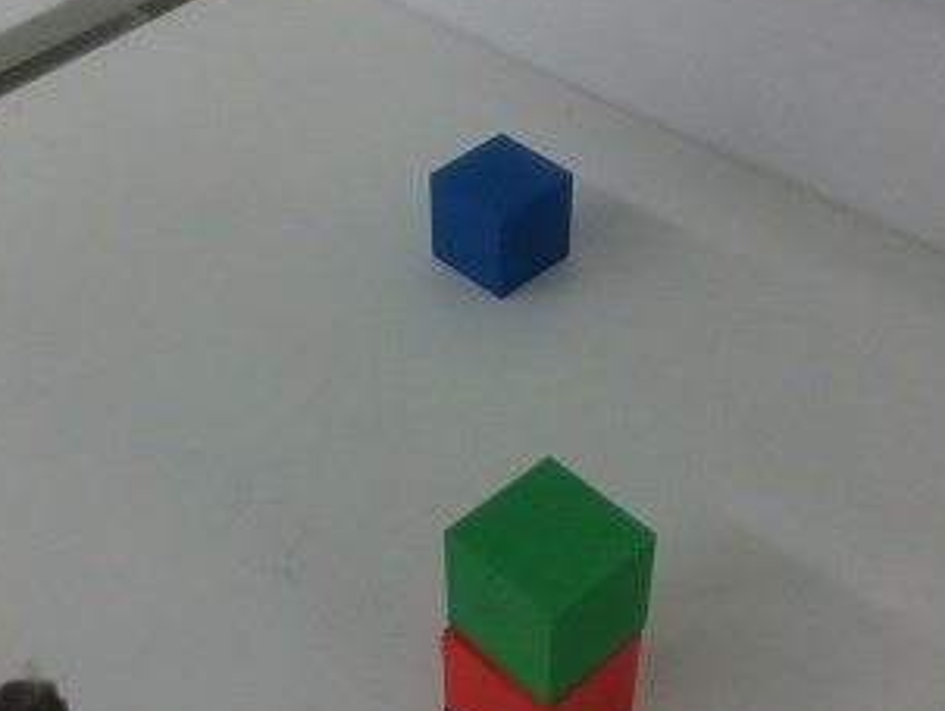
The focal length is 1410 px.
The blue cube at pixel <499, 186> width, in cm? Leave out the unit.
7.9
